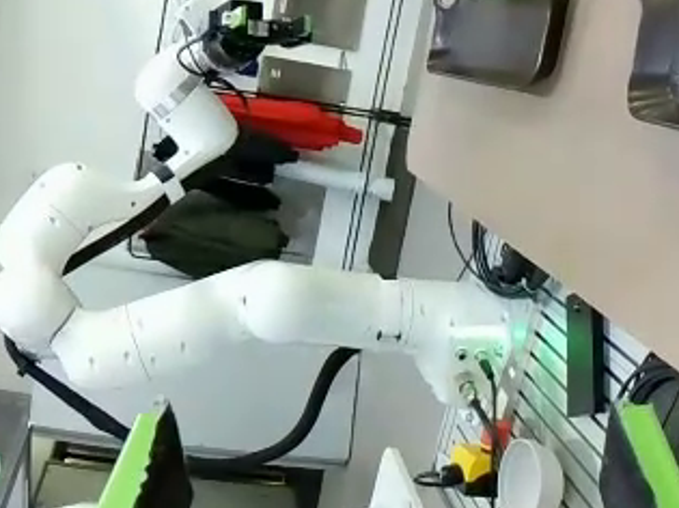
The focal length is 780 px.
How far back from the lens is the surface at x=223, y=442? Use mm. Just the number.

4982

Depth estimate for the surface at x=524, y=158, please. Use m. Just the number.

0.788

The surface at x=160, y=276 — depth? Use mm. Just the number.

4707

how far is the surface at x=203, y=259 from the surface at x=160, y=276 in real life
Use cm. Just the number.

44.9

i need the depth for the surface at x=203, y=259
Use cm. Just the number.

441.3

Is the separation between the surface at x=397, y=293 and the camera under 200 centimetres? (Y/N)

Y

